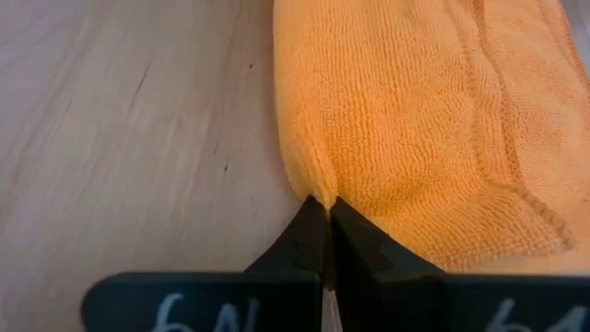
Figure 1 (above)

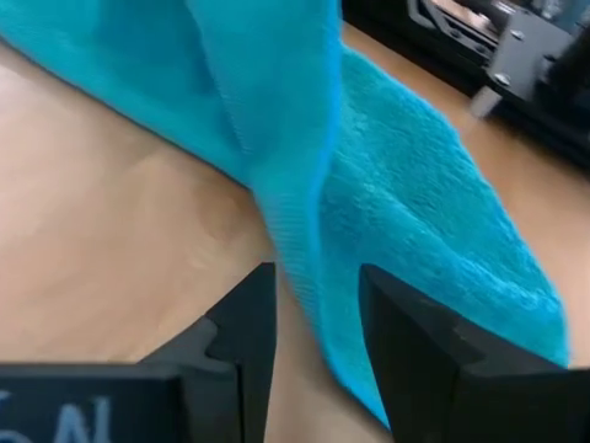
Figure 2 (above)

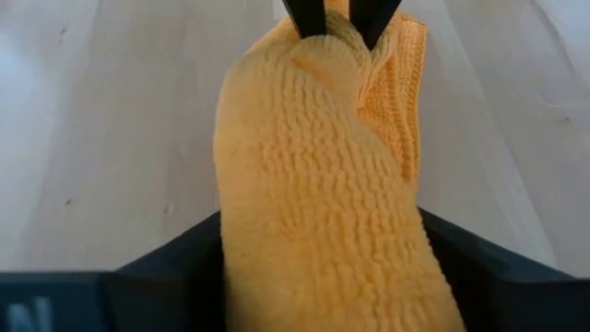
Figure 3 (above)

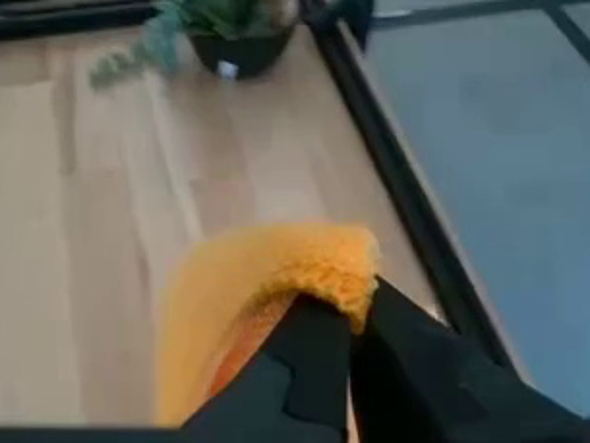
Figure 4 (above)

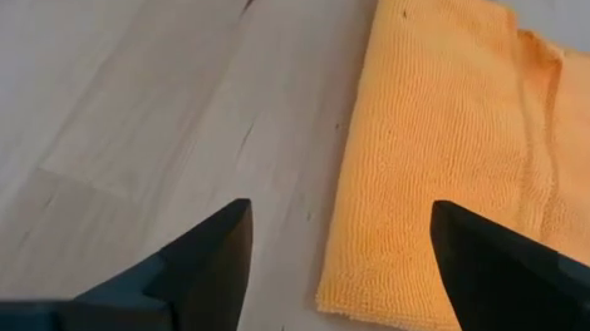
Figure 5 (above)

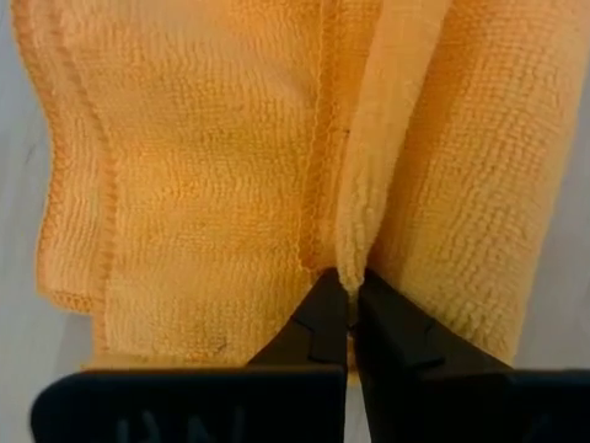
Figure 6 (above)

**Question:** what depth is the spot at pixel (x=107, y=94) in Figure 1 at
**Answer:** 4.0 in.

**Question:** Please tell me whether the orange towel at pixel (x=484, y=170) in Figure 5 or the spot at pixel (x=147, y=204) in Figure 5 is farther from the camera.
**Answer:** The orange towel at pixel (x=484, y=170) in Figure 5.

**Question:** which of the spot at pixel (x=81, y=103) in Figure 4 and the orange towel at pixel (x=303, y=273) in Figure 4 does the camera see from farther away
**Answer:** The spot at pixel (x=81, y=103) in Figure 4.

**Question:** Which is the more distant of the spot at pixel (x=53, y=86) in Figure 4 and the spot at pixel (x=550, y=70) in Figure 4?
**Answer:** The spot at pixel (x=550, y=70) in Figure 4.

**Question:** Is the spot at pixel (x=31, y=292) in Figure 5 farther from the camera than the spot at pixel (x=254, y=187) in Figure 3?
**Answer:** Yes.

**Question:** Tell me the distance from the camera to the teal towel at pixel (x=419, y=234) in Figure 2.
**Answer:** 5.7 in.

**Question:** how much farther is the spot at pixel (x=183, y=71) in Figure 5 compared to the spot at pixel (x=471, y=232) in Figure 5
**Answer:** 3.5 in.

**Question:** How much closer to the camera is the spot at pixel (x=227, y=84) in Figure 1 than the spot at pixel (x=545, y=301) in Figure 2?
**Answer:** 1.4 in.

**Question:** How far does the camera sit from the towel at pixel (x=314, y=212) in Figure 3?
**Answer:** 2.6 in.

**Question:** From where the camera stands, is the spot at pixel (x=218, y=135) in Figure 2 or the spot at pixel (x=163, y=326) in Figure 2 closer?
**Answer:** The spot at pixel (x=163, y=326) in Figure 2.

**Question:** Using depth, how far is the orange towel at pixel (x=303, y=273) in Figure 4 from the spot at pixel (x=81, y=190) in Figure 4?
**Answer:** 15.7 in.

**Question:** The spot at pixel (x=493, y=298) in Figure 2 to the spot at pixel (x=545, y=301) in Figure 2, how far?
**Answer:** 0.9 in.

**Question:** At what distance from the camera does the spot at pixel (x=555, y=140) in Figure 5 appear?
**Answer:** 8.7 in.

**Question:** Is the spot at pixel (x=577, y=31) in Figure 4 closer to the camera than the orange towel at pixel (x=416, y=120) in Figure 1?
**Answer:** No.

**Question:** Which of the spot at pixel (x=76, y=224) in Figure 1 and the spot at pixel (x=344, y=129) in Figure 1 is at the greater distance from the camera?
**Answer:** The spot at pixel (x=344, y=129) in Figure 1.

